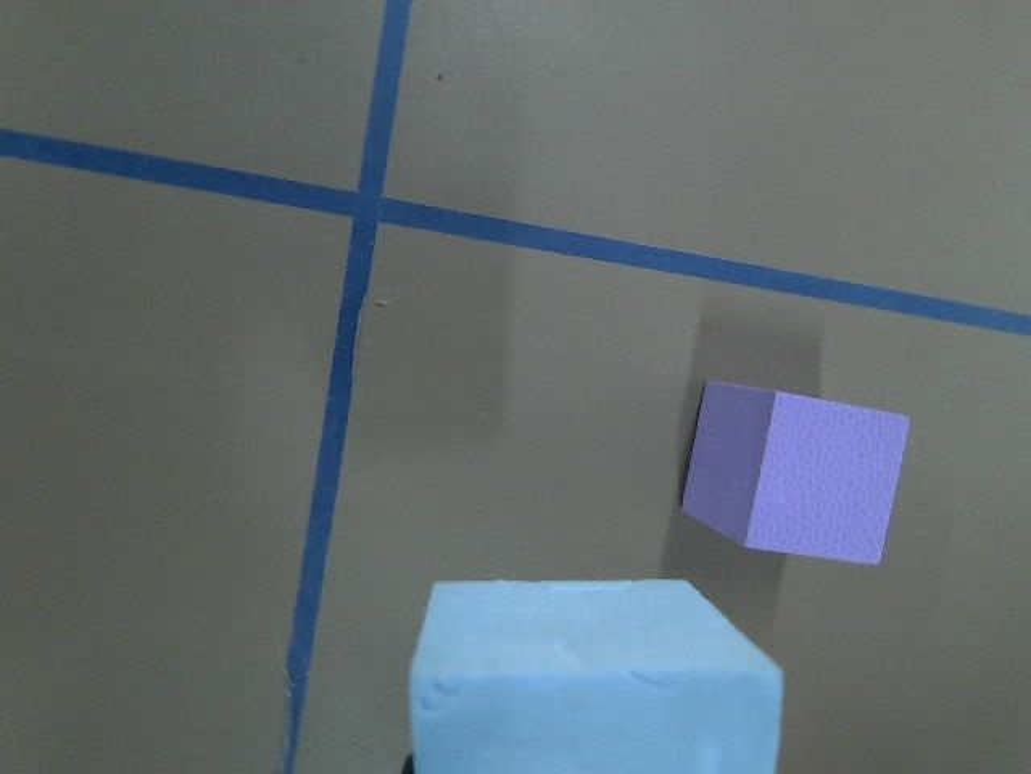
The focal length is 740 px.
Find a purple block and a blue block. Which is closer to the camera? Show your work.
Purple block: at (793, 474), depth ≈ 28.4 cm
Blue block: at (592, 676), depth ≈ 11.9 cm
Compare the depths: 11.9 < 28.4
Closer: blue block
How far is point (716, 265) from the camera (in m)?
0.335
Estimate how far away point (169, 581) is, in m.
0.301
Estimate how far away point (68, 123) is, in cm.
27.8
